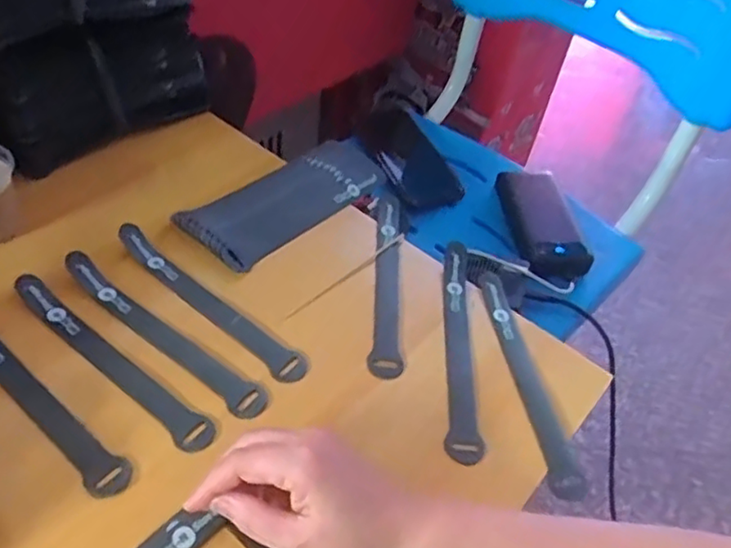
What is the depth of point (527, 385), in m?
0.48
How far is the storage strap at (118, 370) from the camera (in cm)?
44.7
